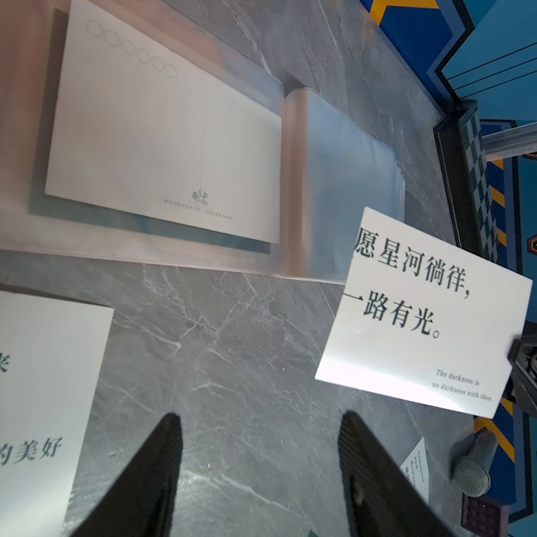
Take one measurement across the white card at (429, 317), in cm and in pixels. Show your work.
True size ~ 9.2 cm
Endpoints: (405, 399), (451, 245)
Apparent size = sqrt((451 - 405)**2 + (399 - 245)**2) = 161 px
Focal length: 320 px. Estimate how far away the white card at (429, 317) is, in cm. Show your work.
Depth = focal length * true size / apparent size = 320 * 9.2 / 161 = 18.3 cm
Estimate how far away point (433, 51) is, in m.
0.498
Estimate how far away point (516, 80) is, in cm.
54.6
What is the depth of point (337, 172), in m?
0.289
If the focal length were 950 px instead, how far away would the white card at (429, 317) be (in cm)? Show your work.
Depth = focal length * true size / apparent size = 950 * 9.2 / 161 = 54.3 cm
